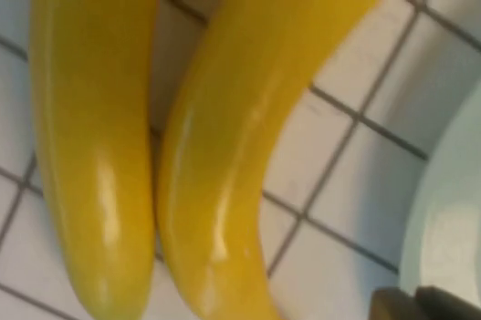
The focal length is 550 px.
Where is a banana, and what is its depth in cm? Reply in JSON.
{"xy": [88, 45], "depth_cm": 16.1}
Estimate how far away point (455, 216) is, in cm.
22.1
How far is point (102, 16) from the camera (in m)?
0.16
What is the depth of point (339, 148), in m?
0.22
